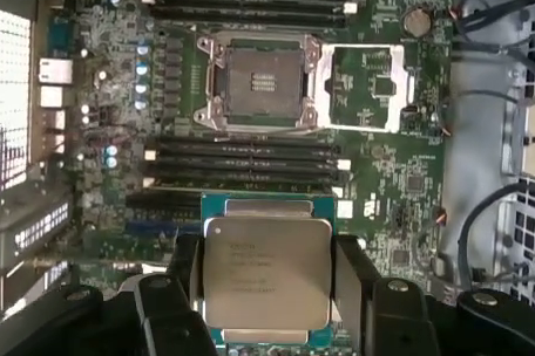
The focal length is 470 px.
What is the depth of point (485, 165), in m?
0.374
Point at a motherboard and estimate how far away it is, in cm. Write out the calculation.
Location: (251, 80)
Edges: (74, 125), (442, 125)
Size in the image = 442 − 74 = 368 px
True size ≈ 28.1 cm
Distance from the camera = focal length × true size / size in the image = 470 × 28.1 / 368 = 35.9 cm
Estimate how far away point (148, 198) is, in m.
0.357
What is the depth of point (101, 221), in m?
0.361
